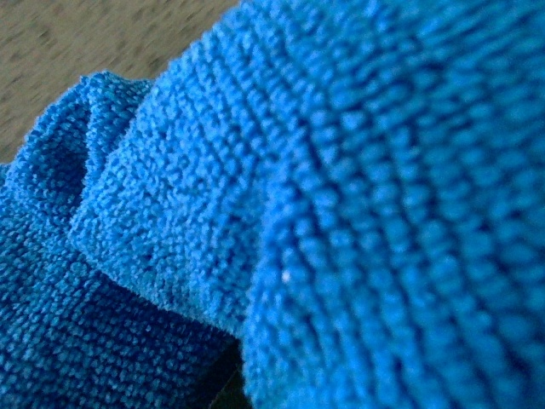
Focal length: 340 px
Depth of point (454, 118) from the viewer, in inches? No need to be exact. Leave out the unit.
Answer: 2
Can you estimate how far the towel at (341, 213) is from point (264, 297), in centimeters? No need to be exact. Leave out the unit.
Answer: 2
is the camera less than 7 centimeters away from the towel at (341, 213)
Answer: Yep
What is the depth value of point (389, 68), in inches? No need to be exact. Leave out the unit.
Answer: 2
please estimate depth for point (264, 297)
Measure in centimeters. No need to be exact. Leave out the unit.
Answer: 6
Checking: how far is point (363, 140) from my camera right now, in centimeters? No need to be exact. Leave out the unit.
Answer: 6
